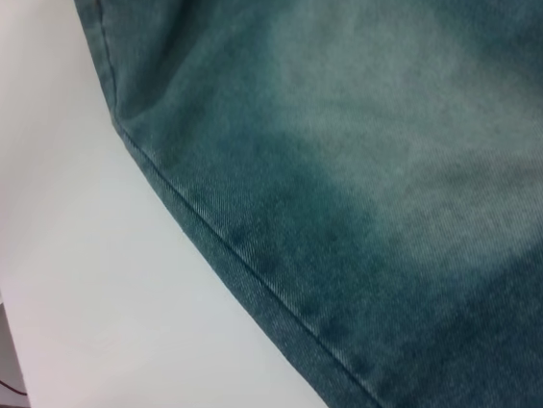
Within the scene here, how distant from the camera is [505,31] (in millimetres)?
257

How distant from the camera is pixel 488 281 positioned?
22.5 cm

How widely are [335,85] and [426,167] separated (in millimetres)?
71

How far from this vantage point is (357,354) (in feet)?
0.776

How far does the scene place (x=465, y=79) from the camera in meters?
0.264

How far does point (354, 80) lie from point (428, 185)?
73 millimetres

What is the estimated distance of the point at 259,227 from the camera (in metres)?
0.281

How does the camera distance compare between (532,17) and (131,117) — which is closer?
(532,17)

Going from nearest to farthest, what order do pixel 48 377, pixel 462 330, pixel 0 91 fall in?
pixel 462 330, pixel 48 377, pixel 0 91

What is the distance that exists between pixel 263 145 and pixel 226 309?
3.36 inches

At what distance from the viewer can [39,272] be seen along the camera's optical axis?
34.4 centimetres

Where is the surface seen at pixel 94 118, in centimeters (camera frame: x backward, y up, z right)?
(-37.2, 5.4, -11.1)

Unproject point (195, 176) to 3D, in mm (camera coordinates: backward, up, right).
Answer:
(-311, 15, -40)

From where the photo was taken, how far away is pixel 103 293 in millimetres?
315

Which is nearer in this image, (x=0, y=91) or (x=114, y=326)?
(x=114, y=326)

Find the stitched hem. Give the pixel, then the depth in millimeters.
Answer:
(265, 282), 268 millimeters

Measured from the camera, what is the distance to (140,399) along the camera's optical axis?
0.915ft

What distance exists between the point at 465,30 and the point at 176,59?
16.9cm
